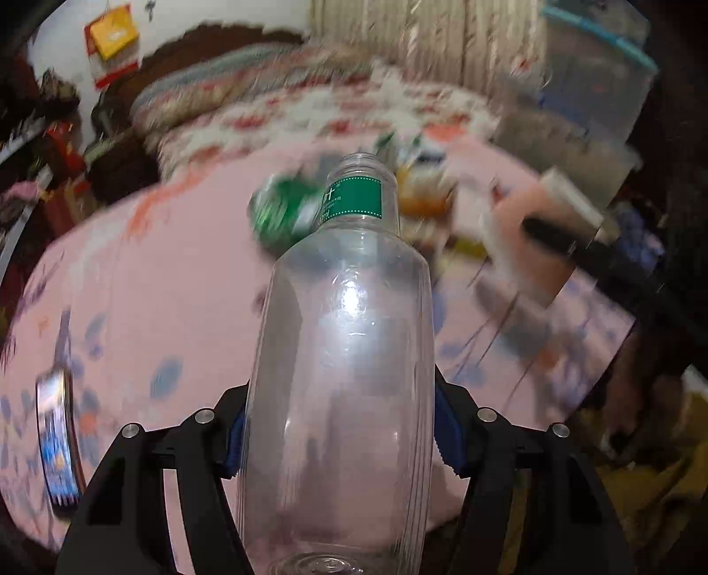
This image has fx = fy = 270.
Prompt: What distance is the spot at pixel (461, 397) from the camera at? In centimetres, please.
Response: 8.3

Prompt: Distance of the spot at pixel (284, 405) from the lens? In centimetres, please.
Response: 7.7

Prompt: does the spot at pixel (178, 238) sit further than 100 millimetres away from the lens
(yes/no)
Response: Yes

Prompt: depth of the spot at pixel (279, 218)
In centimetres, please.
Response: 23.7

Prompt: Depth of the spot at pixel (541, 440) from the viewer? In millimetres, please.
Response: 62

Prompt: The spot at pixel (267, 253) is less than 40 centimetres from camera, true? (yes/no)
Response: Yes

